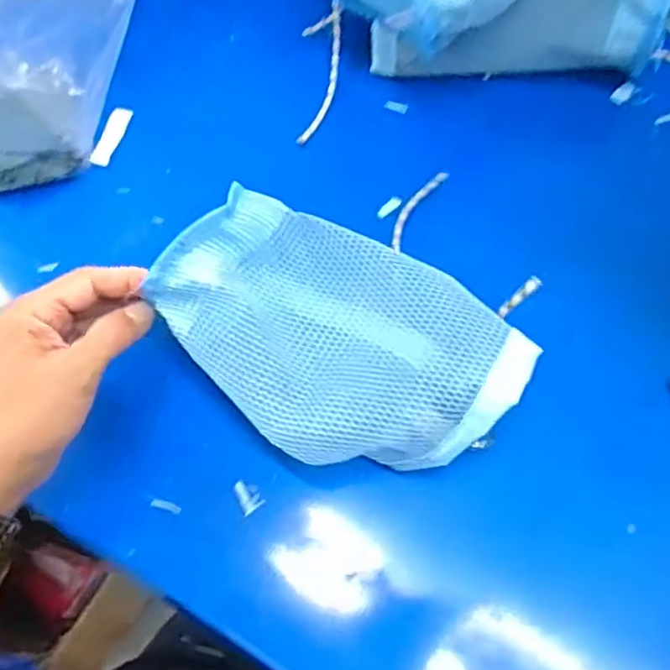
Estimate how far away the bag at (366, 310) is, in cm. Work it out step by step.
Edges: (184, 228), (474, 443)
True size: about 19.8 cm
Size in pixels = sqrt((474 - 184)^2 + (443 - 228)^2) = 361 px
Focal length: about 660 px
Distance from the camera = focal length * true size / size in pixels = 660 * 19.8 / 361 = 36.2 cm
